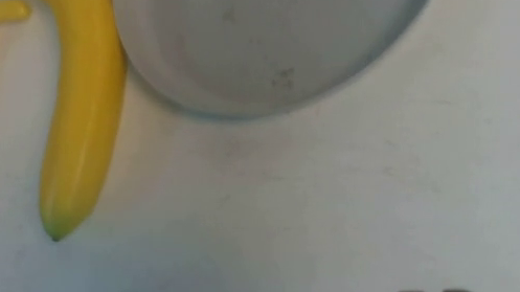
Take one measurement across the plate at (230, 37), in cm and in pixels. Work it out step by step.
Actual span ≈ 15.4 cm
Edges: (121, 37), (397, 37)
Span in the image = 397 - 121 = 276 px
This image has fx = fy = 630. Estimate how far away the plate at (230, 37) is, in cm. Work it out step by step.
Distance from the camera = focal length * actual span / span in the image = 630 * 15.4 / 276 = 35.2 cm
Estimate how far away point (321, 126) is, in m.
0.332
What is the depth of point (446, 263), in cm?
29.5
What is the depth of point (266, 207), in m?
0.336
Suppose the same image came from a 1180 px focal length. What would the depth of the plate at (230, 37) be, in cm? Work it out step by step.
Distance from the camera = focal length * actual span / span in the image = 1180 * 15.4 / 276 = 65.8 cm
